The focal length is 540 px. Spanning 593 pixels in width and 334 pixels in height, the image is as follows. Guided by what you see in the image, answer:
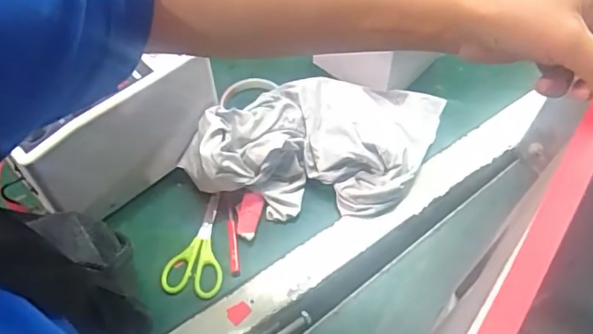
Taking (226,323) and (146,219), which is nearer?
(226,323)

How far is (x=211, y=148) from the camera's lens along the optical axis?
0.560 m

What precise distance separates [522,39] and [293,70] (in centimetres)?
46.9

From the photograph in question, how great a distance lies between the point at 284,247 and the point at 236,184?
0.086 metres

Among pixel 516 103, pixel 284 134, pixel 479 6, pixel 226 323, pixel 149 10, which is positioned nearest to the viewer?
pixel 479 6

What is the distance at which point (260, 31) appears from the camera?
1.029 ft

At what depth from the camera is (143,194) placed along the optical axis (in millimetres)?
617

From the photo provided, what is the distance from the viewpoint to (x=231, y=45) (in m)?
0.327

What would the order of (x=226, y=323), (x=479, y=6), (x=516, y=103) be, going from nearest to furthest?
(x=479, y=6), (x=226, y=323), (x=516, y=103)

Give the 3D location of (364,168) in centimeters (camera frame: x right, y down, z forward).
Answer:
(7.7, 0.1, 60.2)

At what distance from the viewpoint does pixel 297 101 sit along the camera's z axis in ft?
2.038

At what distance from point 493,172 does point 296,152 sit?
0.772ft

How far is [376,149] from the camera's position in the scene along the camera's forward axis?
0.581m

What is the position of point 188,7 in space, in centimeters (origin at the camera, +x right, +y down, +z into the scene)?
(-6.1, -9.0, 30.4)

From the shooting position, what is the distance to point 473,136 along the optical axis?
25.88 inches

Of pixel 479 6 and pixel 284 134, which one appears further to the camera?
pixel 284 134

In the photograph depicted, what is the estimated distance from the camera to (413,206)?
1.981 ft

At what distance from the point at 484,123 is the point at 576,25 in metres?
0.426

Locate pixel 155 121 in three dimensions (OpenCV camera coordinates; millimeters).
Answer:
(-152, -49, 587)

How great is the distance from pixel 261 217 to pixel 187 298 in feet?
0.378

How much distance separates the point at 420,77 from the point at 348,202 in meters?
0.233

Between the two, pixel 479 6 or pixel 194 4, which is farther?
pixel 194 4

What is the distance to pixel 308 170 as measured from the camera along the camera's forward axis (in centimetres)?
62.3
